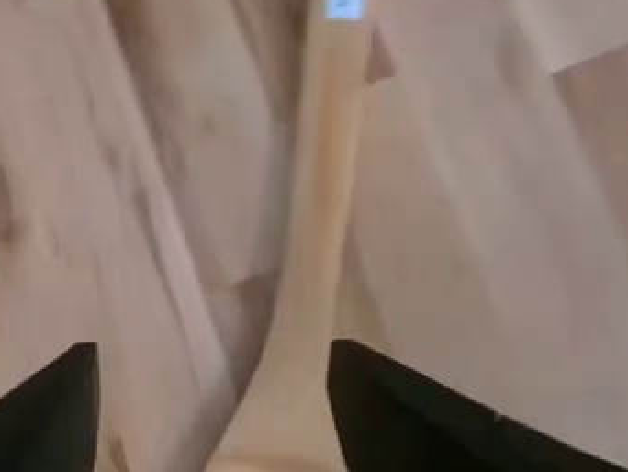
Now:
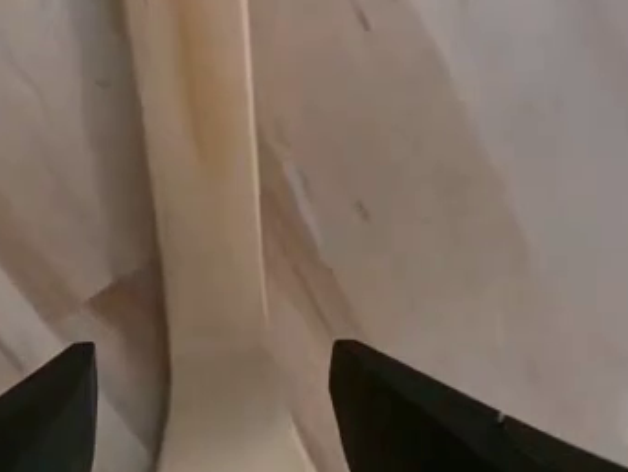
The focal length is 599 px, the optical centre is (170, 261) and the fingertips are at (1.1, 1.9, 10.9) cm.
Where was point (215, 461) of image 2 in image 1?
[277, 409]
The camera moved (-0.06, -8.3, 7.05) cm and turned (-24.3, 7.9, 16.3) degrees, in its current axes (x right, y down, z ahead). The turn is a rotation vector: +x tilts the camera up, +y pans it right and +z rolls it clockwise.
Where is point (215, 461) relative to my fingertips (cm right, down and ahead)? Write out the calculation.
Match in image 1: (277, 409)
Lens distortion: small
Without the rotation = (277, 409) rotated by (24.3, -7.9, -16.3) degrees = (193, 130)
Disparity in y = 130 - 461 = -331 px
Pixels from centre = 130 - 261 = -131 px
Depth = (focal length × move down - pixels from centre × move ahead) / disparity = (599 × (-8.3) - (-131) × 7.05) / (-331) = (-4971.7 - (-923.55)) / (-331) = -4048.15 / (-331) = 12.2 cm
Right of the camera = (x - centre x) × depth / focal length = (215 - 170) × 12.2 / 599 = 0.9 cm
Down from the camera = (y - centre y) × depth / focal length = (461 - 261) × 12.2 / 599 = 4.1 cm
Offset = (right, down, depth) - fingertips = (0.9, 4.1, 12.2) - (1.1, 1.9, 10.9) = (-0.2, 2.2, 1.3) cm
Between the fingers? no
